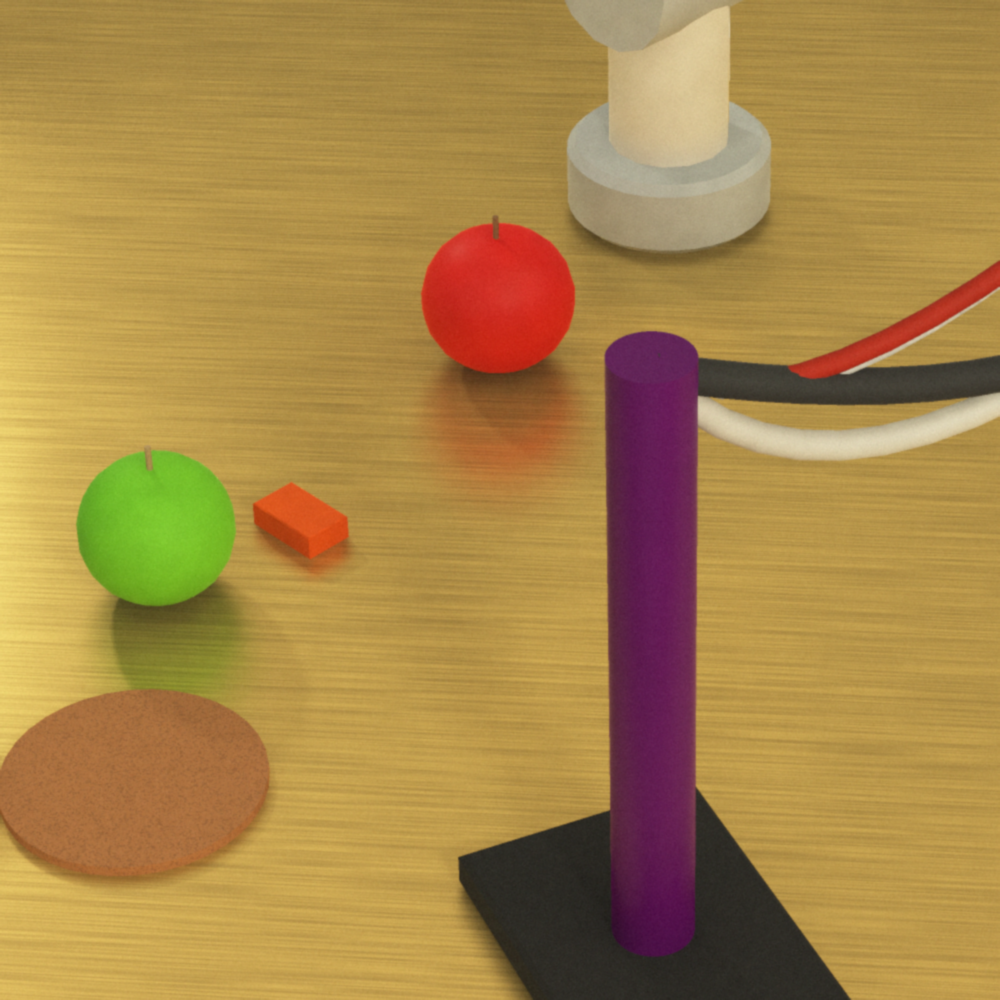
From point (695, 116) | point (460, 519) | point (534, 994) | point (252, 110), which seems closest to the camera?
point (534, 994)

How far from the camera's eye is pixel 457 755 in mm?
1264

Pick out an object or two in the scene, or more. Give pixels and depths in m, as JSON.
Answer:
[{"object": "block", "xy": [300, 520], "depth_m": 1.364}]

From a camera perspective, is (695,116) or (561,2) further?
(561,2)

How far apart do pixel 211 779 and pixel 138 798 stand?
0.027 m

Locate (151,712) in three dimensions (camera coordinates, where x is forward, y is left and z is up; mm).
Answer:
(1282, 128, -78)

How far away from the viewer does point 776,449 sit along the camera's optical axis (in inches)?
41.90

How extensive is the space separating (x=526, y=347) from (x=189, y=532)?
0.194m

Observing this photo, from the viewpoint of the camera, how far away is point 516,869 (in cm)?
119.2

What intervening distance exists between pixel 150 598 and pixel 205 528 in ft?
0.115

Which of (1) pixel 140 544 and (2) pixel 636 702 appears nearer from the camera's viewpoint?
(2) pixel 636 702

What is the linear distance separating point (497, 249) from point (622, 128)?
0.408 ft

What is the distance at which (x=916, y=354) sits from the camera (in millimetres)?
1463

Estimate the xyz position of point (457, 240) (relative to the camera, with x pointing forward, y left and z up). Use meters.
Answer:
(1.442, 0.018, 0.107)

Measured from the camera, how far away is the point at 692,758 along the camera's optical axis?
111.5 centimetres

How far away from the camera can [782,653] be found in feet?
4.284

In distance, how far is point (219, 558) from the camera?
1.321 meters

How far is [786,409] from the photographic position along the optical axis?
143.4cm
